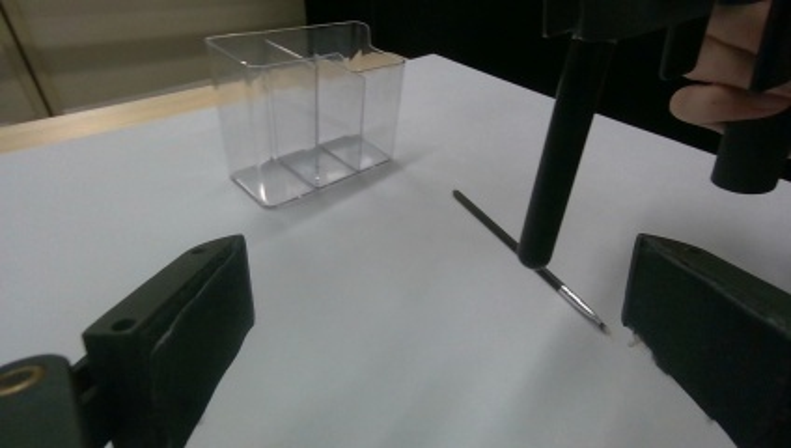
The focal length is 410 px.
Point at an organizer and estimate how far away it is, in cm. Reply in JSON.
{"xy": [306, 83], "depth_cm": 24.7}
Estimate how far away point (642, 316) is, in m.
0.086
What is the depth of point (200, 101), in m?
0.453
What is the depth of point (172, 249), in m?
0.244
